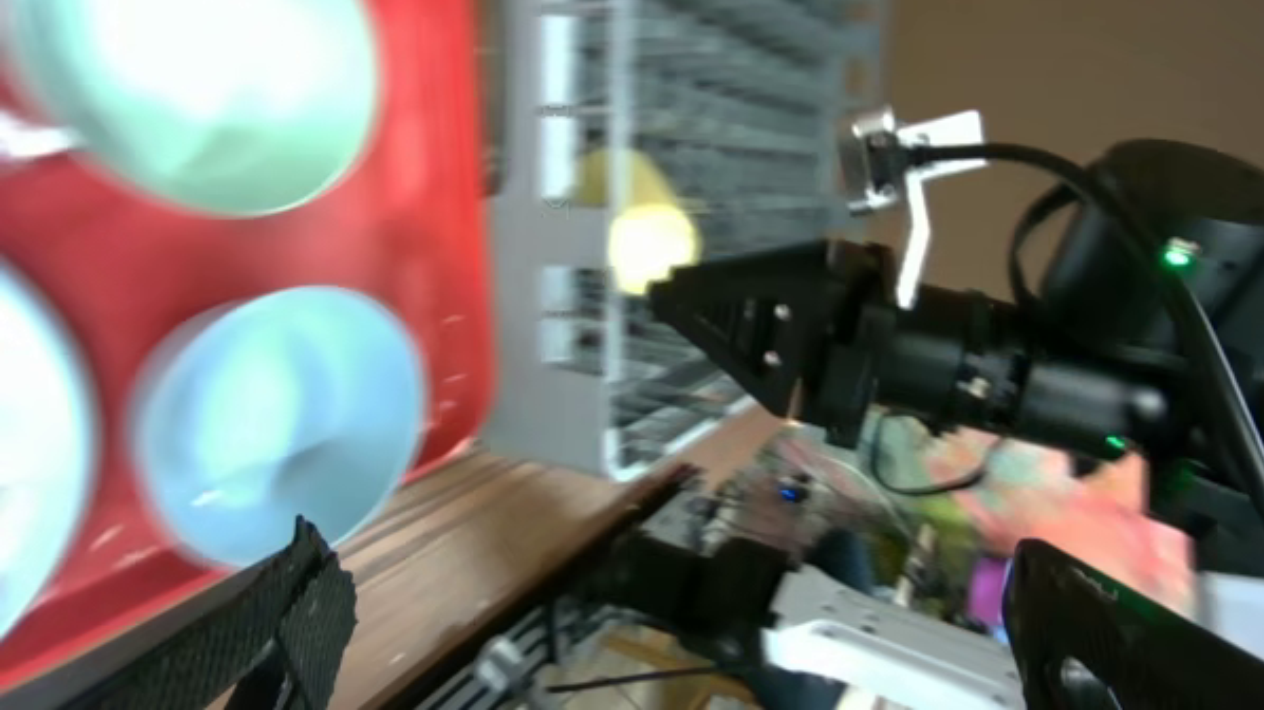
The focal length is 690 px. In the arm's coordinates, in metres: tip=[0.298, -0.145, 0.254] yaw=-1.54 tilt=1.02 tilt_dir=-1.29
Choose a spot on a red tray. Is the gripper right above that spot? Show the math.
Red tray: pixel (134, 265)
Spot straight below the gripper: (35, 329)
Error right in the image ≈ 0.037 m
Error up in the image ≈ 0.016 m
Image right, in the arm's axes = (cos(yaw), sin(yaw)) = (cos(-1.54), sin(-1.54)) = (0.031, -1.000)
Image up, in the arm's axes = (-sin(yaw), cos(yaw)) = (1.000, 0.031)
Move = error right × image right + error up × image up = 0.037 × (0.031, -1.000) + 0.016 × (1.000, 0.031) = (0.017, -0.037) m
New position = tip + move = (0.298, -0.145) + (0.017, -0.037) = (0.315, -0.182) m
Distance to move = √(0.017² + (-0.037)²) = 0.041 m
Lined up (within 0.02 m)? 0.041 ≥ 0.02, so no
